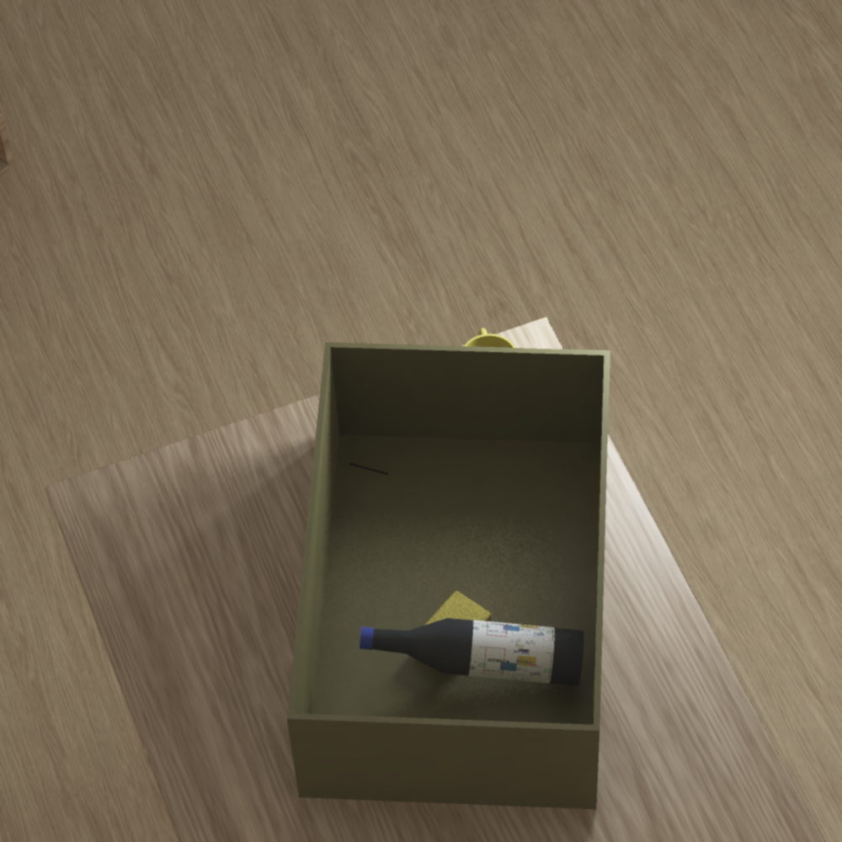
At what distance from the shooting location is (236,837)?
3.64 meters

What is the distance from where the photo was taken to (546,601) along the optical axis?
150.73 inches

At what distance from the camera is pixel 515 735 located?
3.49 meters

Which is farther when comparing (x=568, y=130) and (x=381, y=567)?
(x=568, y=130)

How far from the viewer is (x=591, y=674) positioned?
376.0 cm

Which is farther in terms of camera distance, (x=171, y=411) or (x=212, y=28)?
(x=212, y=28)

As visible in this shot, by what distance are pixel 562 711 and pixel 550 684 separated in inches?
1.82

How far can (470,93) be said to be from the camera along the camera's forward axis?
5.62 meters

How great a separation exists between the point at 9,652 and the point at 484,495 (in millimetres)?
1310

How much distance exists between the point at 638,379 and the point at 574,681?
5.195ft

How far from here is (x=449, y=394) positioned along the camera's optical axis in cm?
390.2

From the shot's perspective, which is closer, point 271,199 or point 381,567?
point 381,567

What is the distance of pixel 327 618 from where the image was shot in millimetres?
3825

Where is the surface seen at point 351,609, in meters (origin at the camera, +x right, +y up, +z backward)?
(-0.098, -0.265, -3.832)

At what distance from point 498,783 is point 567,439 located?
23.57 inches

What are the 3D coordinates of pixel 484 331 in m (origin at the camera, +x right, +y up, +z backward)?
(0.093, 0.131, -3.989)

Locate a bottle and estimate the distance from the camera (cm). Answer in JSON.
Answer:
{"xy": [487, 649], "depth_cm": 367.0}

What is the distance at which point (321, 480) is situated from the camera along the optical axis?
147.76 inches
